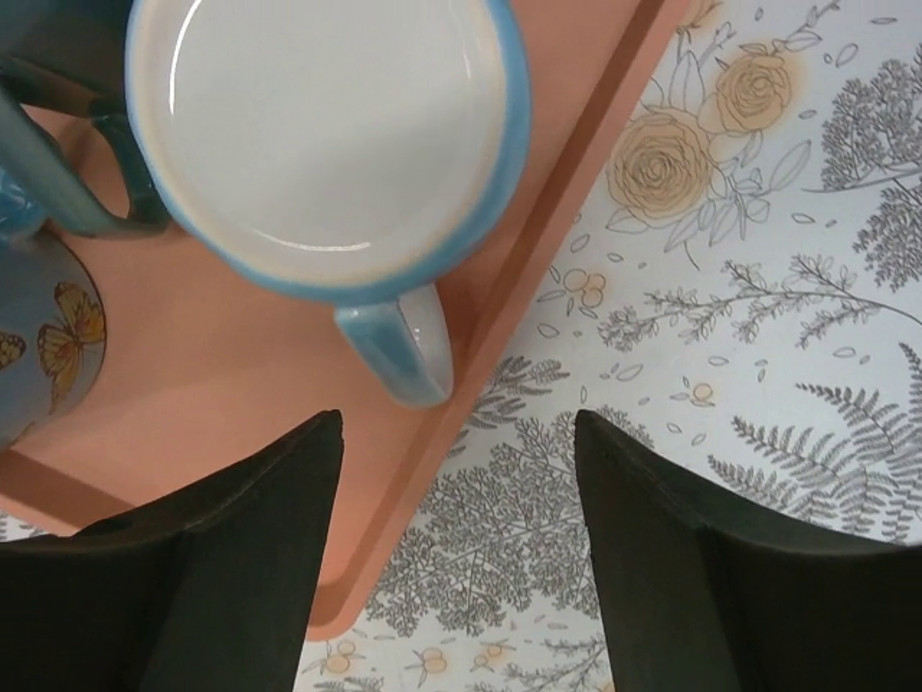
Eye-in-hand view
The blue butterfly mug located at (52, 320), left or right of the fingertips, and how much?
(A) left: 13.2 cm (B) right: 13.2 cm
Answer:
(A)
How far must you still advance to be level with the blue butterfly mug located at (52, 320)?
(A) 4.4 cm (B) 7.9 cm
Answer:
(A)
